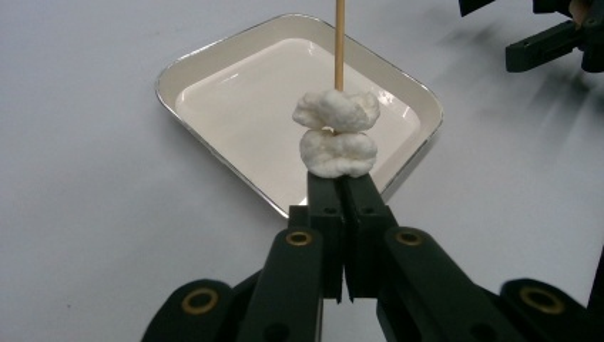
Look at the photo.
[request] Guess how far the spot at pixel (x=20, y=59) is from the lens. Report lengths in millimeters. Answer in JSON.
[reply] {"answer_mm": 199}
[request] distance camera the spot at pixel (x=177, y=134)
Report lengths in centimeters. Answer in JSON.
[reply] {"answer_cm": 18.7}
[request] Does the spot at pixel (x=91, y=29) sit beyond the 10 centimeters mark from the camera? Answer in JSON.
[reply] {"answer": true}
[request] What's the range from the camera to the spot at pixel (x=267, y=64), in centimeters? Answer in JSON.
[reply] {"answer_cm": 23.5}
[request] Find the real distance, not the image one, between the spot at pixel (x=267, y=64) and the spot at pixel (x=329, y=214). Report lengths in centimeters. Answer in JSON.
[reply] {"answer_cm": 18.2}
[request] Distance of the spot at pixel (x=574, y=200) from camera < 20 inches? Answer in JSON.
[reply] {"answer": true}
